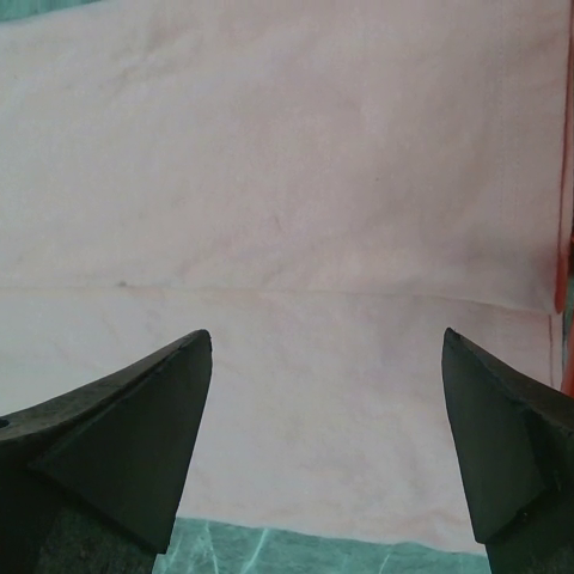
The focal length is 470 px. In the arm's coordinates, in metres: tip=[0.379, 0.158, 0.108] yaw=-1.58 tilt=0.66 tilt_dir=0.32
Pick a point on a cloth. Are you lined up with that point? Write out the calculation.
Cloth: at (324, 182)
Going straight down, the gripper lands at: (377, 276)
Gap right in the picture: about -0.026 m
Gap up in the picture: about 0.046 m
Picture right, in the arm's axes = (cos(yaw), sin(yaw)) = (cos(-1.58), sin(-1.58)) = (-0.009, -1.000)
Picture up, in the arm's axes = (-sin(yaw), cos(yaw)) = (1.000, -0.009)
Move = gap right * picture right + gap up * picture up = -0.026 * (-0.009, -1.000) + 0.046 * (1.000, -0.009) = (0.046, 0.026) m
New position = tip + move = (0.379, 0.158) + (0.046, 0.026) = (0.425, 0.184) m
Length of the move = sqrt(0.046^2 + 0.026^2) = 0.053 m
Lined up (within 0.02 m)? 0.053 >= 0.02, so no
